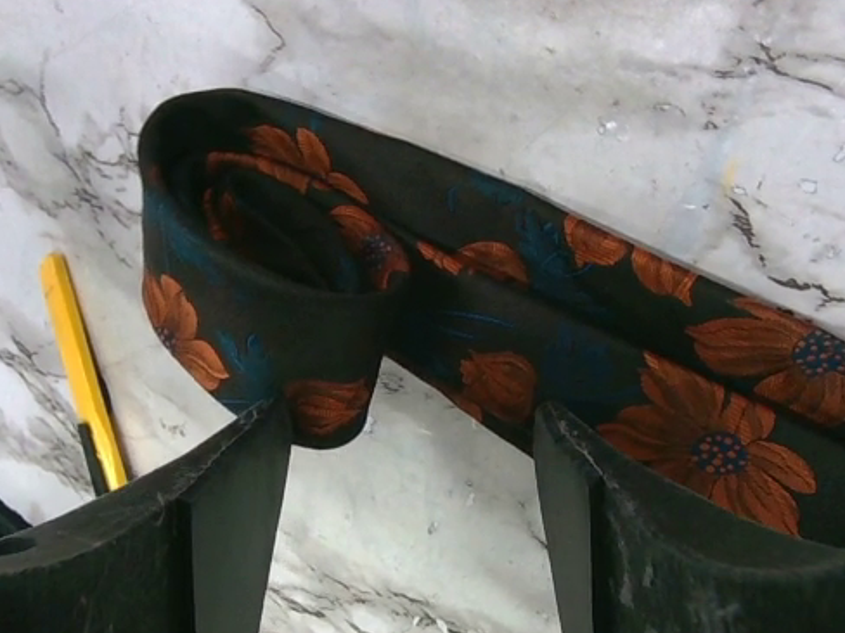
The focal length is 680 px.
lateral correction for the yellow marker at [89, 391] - left
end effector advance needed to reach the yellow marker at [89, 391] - 0.07 m
